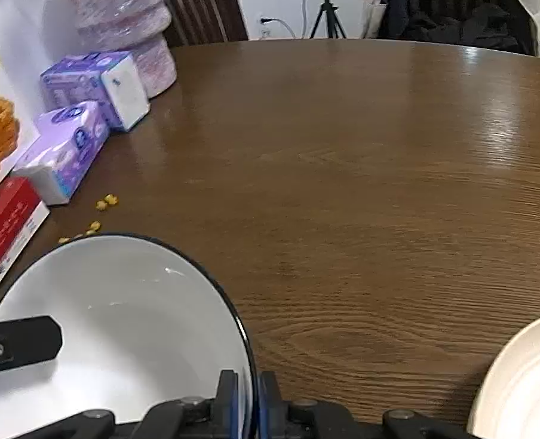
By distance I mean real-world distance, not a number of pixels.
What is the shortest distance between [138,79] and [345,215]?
1.196 feet

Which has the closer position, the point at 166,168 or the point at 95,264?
the point at 95,264

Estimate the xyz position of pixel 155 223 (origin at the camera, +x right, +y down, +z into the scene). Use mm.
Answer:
(-119, 3, 456)

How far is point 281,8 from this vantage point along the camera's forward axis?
1756 millimetres

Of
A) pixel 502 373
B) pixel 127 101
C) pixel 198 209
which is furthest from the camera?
pixel 127 101

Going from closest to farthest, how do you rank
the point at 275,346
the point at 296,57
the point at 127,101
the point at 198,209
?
the point at 275,346 → the point at 198,209 → the point at 127,101 → the point at 296,57

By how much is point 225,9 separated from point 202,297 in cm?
118.7

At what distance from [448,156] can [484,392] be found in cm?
30.7

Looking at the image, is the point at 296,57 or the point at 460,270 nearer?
the point at 460,270

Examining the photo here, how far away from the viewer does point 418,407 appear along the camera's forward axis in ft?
0.931

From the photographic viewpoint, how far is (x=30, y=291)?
0.152 m

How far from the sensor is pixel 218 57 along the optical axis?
0.745m

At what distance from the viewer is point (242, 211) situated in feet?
1.475

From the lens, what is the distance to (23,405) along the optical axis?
0.469 ft

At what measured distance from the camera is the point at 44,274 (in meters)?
0.153

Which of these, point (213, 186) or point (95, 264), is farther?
point (213, 186)

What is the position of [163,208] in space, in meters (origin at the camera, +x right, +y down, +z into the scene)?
(-0.114, -0.013, 0.473)

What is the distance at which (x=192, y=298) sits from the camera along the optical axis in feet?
0.505

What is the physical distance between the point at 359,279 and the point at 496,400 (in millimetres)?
159

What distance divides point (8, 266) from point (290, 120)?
1.260ft

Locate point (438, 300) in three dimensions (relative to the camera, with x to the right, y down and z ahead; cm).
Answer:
(14.0, 6.3, 34.5)

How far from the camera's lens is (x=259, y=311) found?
1.185ft

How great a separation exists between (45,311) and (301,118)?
0.454m
